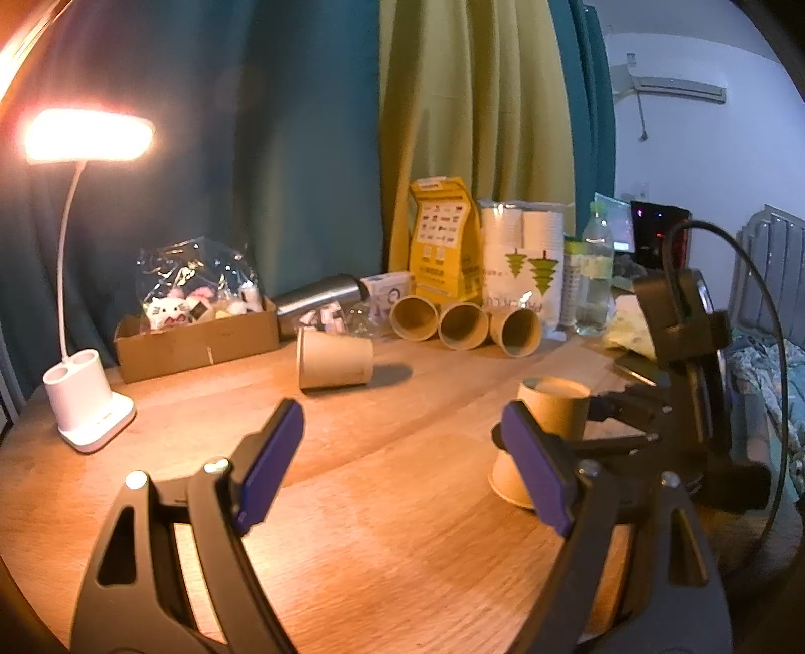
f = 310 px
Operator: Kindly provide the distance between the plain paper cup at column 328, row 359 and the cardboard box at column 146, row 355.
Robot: 26.7 cm
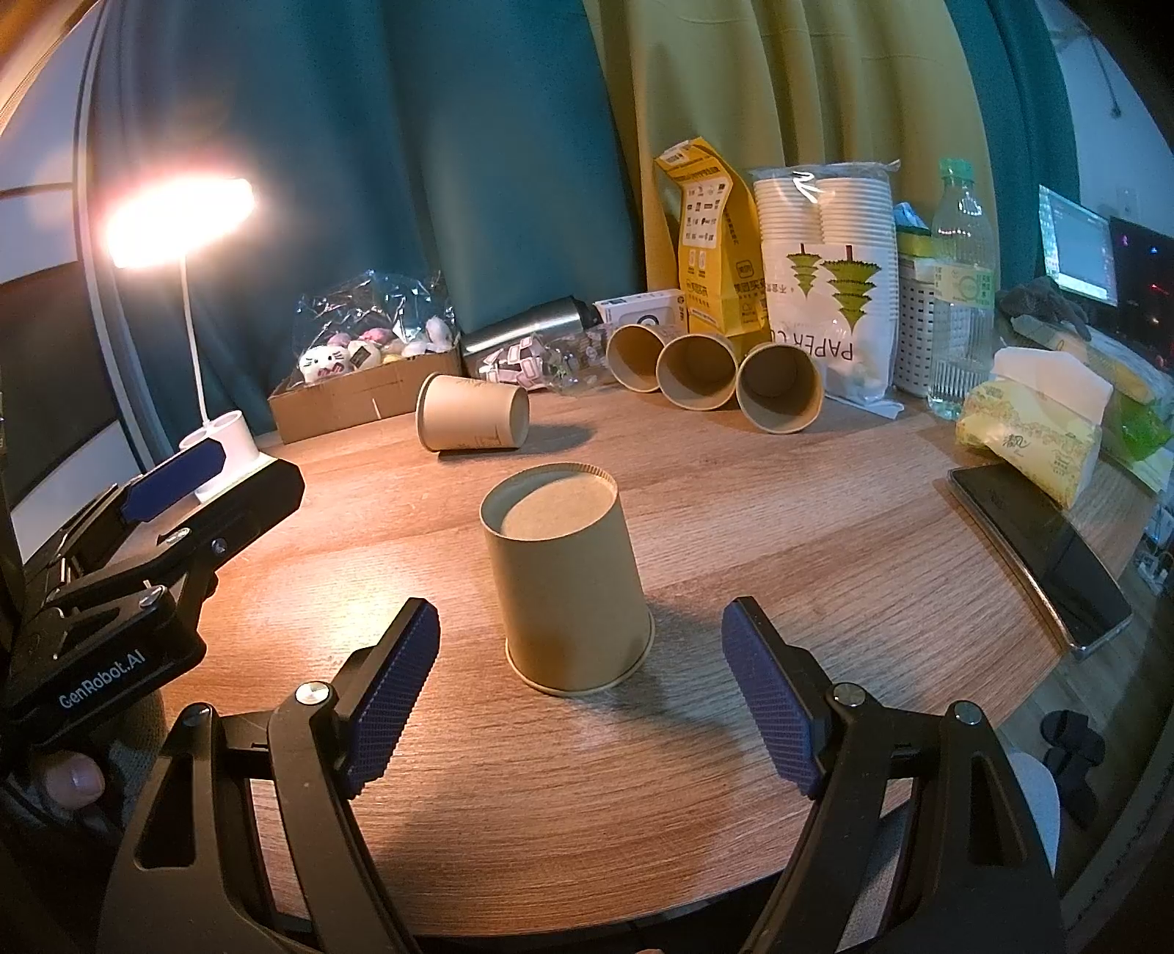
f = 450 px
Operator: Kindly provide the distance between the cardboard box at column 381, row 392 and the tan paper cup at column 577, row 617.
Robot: 43.8 cm
